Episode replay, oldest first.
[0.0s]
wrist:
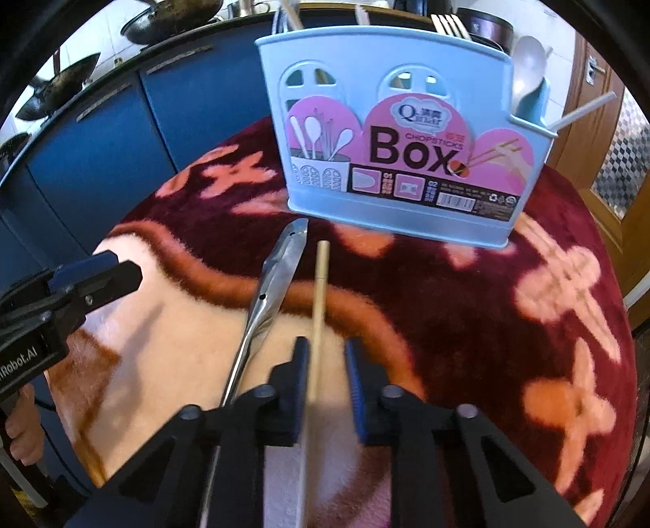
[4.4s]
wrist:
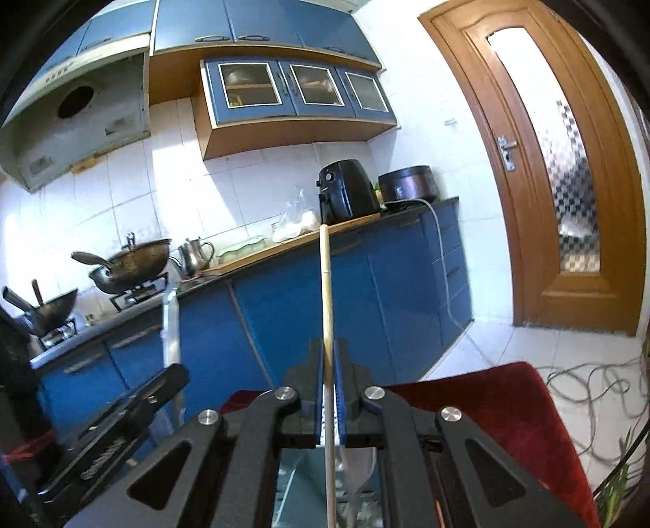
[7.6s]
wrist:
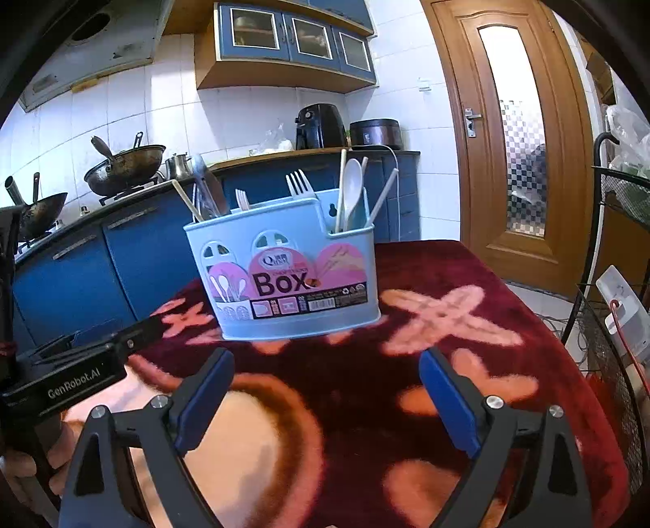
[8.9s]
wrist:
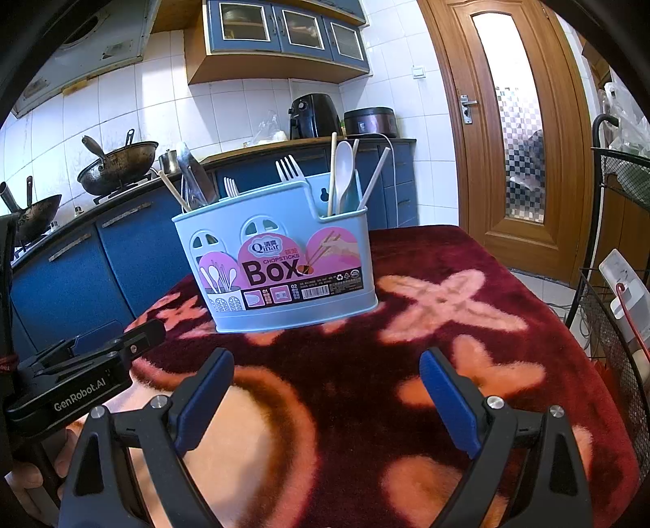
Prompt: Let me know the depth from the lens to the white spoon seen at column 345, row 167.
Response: about 0.234 metres

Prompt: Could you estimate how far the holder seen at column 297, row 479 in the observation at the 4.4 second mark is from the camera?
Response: about 0.134 metres

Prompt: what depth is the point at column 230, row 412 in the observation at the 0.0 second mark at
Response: about 0.069 metres

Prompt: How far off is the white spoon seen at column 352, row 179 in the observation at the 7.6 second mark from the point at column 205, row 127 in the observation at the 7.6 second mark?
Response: about 1.165 metres

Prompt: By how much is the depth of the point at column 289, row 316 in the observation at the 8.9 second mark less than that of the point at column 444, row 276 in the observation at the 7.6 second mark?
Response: 0.080 metres

